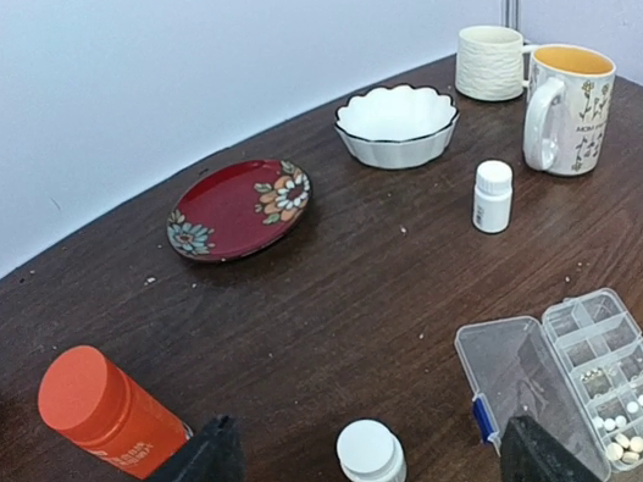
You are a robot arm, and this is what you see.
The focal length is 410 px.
To set a sponge in the opposite half of the image from the pills @ [637, 447], should the robot put it in the left or right half?
1) right
2) left
=> 2
If one person said the pills @ [637, 447] is left of the orange-capped bottle @ [96, 411] and another said the orange-capped bottle @ [96, 411] is left of the pills @ [637, 447], which claim would be right, the first claim or the second claim?
1) the second claim
2) the first claim
=> 1
If a line-scan sensor read this frame column by column starting from the left edge, which would it capture first, the orange-capped bottle @ [96, 411] or the white-capped bottle @ [369, 458]?
1) the orange-capped bottle
2) the white-capped bottle
=> 1
